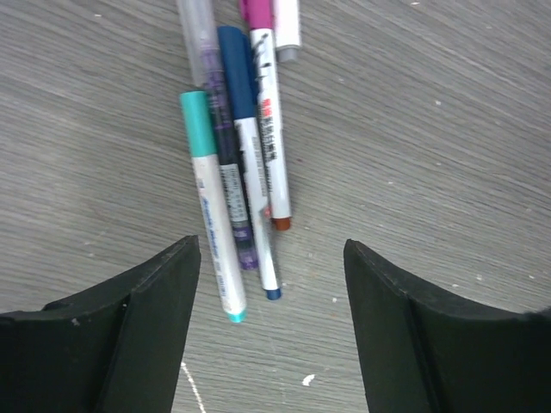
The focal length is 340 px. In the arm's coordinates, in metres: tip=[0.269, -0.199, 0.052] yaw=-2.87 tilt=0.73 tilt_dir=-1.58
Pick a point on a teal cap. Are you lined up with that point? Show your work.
Teal cap: at (194, 102)
Going straight down, the gripper lands at: (257, 229)
Error right in the picture ~ -0.031 m
Error up in the picture ~ 0.063 m
Picture right, in the arm's axes = (cos(yaw), sin(yaw)) = (cos(-2.87), sin(-2.87)) = (-0.963, -0.268)
Picture up, in the arm's axes = (-sin(yaw), cos(yaw)) = (0.268, -0.963)
Move = error right * picture right + error up * picture up = -0.031 * (-0.963, -0.268) + 0.063 * (0.268, -0.963) = (0.047, -0.052) m
New position = tip + move = (0.269, -0.199) + (0.047, -0.052) = (0.316, -0.251) m
Length of the move = sqrt(0.047**2 + (-0.052)**2) = 0.070 m
Lined up (within 0.02 m)? 0.070 >= 0.02, so no
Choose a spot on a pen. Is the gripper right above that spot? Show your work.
Pen: at (239, 79)
Going straight down, the gripper lands at: (257, 229)
Error right in the picture ~ -0.009 m
Error up in the picture ~ 0.074 m
Picture right, in the arm's axes = (cos(yaw), sin(yaw)) = (cos(-2.87), sin(-2.87)) = (-0.963, -0.268)
Picture up, in the arm's axes = (-sin(yaw), cos(yaw)) = (0.268, -0.963)
Move = error right * picture right + error up * picture up = -0.009 * (-0.963, -0.268) + 0.074 * (0.268, -0.963) = (0.028, -0.069) m
New position = tip + move = (0.269, -0.199) + (0.028, -0.069) = (0.297, -0.268) m
Length of the move = sqrt(0.028**2 + (-0.069)**2) = 0.074 m
Lined up (within 0.02 m)? 0.074 >= 0.02, so no
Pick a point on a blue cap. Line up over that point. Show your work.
Blue cap: at (236, 52)
Going straight down, the gripper lands at: (257, 229)
Error right in the picture ~ -0.011 m
Error up in the picture ~ 0.086 m
Picture right, in the arm's axes = (cos(yaw), sin(yaw)) = (cos(-2.87), sin(-2.87)) = (-0.963, -0.268)
Picture up, in the arm's axes = (-sin(yaw), cos(yaw)) = (0.268, -0.963)
Move = error right * picture right + error up * picture up = -0.011 * (-0.963, -0.268) + 0.086 * (0.268, -0.963) = (0.034, -0.080) m
New position = tip + move = (0.269, -0.199) + (0.034, -0.080) = (0.303, -0.279) m
Length of the move = sqrt(0.034**2 + (-0.080)**2) = 0.087 m
Lined up already (within 0.02 m)? 0.087 >= 0.02, so no
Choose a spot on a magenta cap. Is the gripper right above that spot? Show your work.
Magenta cap: at (259, 13)
Going straight down, the gripper lands at: (257, 229)
Error right in the picture ~ 0.000 m
Error up in the picture ~ 0.104 m
Picture right, in the arm's axes = (cos(yaw), sin(yaw)) = (cos(-2.87), sin(-2.87)) = (-0.963, -0.268)
Picture up, in the arm's axes = (-sin(yaw), cos(yaw)) = (0.268, -0.963)
Move = error right * picture right + error up * picture up = 0.000 * (-0.963, -0.268) + 0.104 * (0.268, -0.963) = (0.028, -0.100) m
New position = tip + move = (0.269, -0.199) + (0.028, -0.100) = (0.297, -0.299) m
Length of the move = sqrt(0.028**2 + (-0.100)**2) = 0.104 m
Lined up (within 0.02 m)? 0.104 >= 0.02, so no
